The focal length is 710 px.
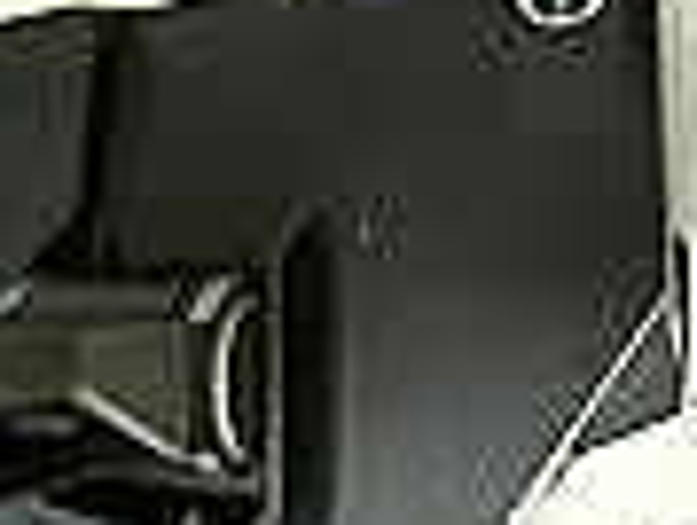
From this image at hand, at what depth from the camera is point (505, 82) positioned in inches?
17.35

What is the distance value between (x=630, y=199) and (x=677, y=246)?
0.040m

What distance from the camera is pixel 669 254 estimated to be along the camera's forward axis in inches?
15.97

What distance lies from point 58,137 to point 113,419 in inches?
12.03

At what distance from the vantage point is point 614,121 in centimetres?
42.1

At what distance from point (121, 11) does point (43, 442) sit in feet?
1.306

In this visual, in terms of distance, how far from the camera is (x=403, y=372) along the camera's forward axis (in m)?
0.433

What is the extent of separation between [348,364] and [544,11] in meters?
0.246

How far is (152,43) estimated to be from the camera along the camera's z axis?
0.599 metres

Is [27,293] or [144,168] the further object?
[144,168]

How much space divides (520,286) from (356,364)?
0.110 metres

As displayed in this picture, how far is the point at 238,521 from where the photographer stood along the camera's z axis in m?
0.438

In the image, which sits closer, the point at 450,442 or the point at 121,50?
the point at 450,442

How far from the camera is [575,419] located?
1.328 feet

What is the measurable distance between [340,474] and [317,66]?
0.267m

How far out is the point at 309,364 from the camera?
441 millimetres

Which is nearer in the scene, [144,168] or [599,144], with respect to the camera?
[599,144]

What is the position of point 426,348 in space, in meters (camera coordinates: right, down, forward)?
(0.047, 0.052, 0.432)

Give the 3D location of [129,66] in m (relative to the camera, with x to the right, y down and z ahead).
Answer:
(-0.187, -0.168, 0.593)

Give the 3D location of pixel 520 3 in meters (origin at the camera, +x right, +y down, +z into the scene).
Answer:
(0.105, -0.159, 0.438)

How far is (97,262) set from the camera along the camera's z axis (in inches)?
22.07
